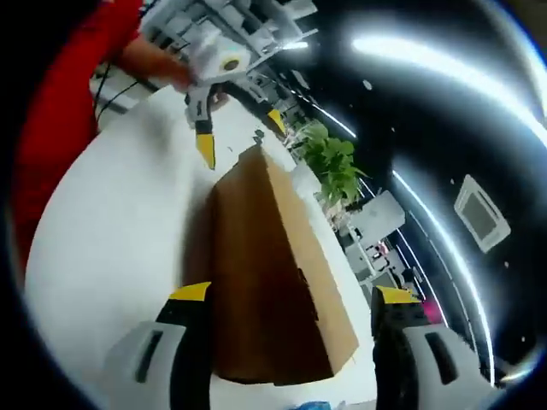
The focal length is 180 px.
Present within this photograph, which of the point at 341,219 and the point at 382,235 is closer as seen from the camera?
the point at 341,219

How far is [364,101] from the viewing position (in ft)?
9.54

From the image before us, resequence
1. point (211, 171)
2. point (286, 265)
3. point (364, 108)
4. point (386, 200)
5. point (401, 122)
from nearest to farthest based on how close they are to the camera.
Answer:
point (286, 265), point (211, 171), point (401, 122), point (364, 108), point (386, 200)

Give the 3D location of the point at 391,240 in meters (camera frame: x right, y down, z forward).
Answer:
(3.178, 0.983, 4.810)

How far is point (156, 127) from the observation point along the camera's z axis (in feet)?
0.73

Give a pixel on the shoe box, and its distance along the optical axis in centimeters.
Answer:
[273, 283], 12.2 centimeters

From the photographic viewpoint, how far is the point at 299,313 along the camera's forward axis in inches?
3.88

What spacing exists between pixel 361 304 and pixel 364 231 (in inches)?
184.70

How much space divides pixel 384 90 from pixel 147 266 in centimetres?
327.1

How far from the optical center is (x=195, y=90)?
18.9 centimetres

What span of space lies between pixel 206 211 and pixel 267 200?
11.9 centimetres

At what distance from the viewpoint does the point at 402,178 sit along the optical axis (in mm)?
3394

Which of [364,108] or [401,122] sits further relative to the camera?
[364,108]

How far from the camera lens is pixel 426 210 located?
293.4cm

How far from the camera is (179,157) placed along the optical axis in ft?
0.81

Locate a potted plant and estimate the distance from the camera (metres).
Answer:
(338, 166), 0.704 metres

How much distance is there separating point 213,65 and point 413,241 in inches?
227.70

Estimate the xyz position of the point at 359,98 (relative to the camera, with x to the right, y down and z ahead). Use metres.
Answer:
(1.464, -2.261, 2.991)

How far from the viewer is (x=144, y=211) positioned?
0.15 metres
